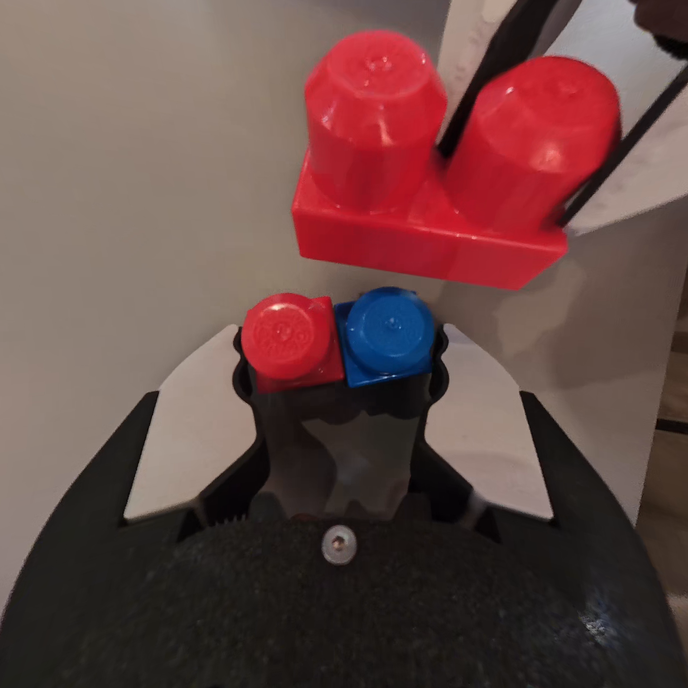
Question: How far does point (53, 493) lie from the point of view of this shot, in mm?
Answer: I'd estimate 131 mm.

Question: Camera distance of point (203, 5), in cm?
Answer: Looks like 17 cm.

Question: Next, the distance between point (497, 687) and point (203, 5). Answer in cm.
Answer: About 30 cm apart.

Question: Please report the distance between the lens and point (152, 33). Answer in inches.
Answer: Looks like 7 in.

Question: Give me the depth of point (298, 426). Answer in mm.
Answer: 137 mm from the camera.

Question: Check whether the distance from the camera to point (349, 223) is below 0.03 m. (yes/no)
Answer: no

